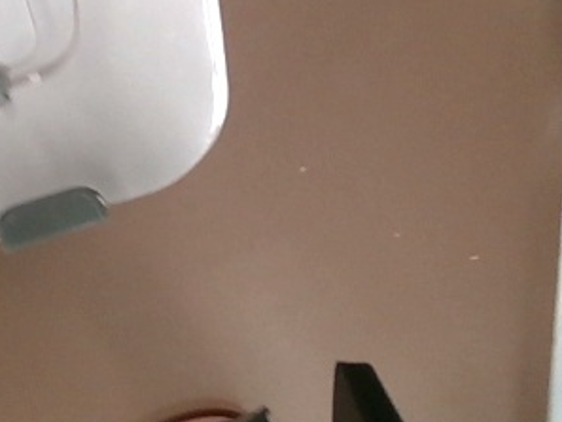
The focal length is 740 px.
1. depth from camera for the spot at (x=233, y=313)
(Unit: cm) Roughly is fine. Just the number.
79
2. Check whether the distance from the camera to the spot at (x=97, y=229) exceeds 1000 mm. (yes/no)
no
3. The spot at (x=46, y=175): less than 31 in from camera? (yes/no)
yes
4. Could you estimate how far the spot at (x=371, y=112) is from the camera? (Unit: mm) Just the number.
681
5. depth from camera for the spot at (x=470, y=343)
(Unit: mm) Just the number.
1011
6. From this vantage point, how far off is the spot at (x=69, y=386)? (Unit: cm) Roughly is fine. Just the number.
77
